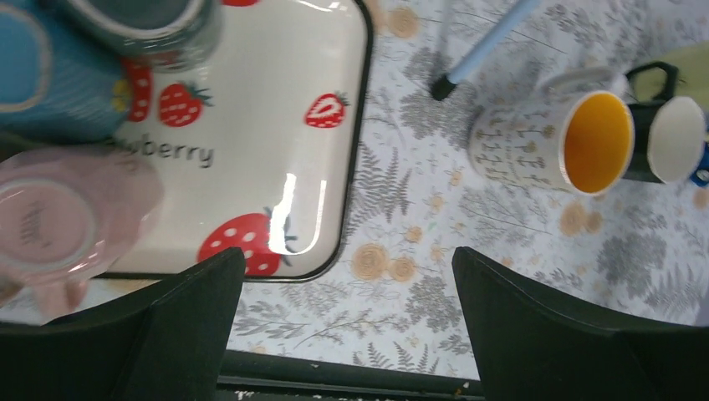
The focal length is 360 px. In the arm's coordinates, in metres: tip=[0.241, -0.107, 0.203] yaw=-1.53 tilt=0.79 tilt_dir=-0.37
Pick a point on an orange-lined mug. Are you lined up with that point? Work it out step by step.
Orange-lined mug: at (553, 142)
Where the gripper would land if it went straight down: (274, 193)
Offset right in the image ≈ 0.203 m
Offset up in the image ≈ 0.046 m
Image right, in the arm's axes = (cos(yaw), sin(yaw)) = (cos(-1.53), sin(-1.53)) = (0.041, -0.999)
Image up, in the arm's axes = (-sin(yaw), cos(yaw)) = (0.999, 0.041)
Move = offset right * image right + offset up * image up = 0.203 * (0.041, -0.999) + 0.046 * (0.999, 0.041) = (0.054, -0.201) m
Goal = tip + move = (0.241, -0.107) + (0.054, -0.201) = (0.295, -0.308) m
Distance to move = sqrt(0.054^2 + (-0.201)^2) = 0.208 m
Lined up (within 0.02 m)? 0.208 >= 0.02, so no
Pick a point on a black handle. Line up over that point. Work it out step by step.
Black handle: at (665, 95)
Where the gripper would land if it went straight down: (274, 193)
Offset right in the image ≈ 0.360 m
Offset up in the image ≈ 0.091 m
Image right, in the arm's axes = (cos(yaw), sin(yaw)) = (cos(-1.53), sin(-1.53)) = (0.041, -0.999)
Image up, in the arm's axes = (-sin(yaw), cos(yaw)) = (0.999, 0.041)
Move = offset right * image right + offset up * image up = 0.360 * (0.041, -0.999) + 0.091 * (0.999, 0.041) = (0.106, -0.356) m
Goal = tip + move = (0.241, -0.107) + (0.106, -0.356) = (0.347, -0.463) m
Distance to move = sqrt(0.106^2 + (-0.356)^2) = 0.371 m
Lined up before the move (within 0.02 m)? 0.371 >= 0.02, so no
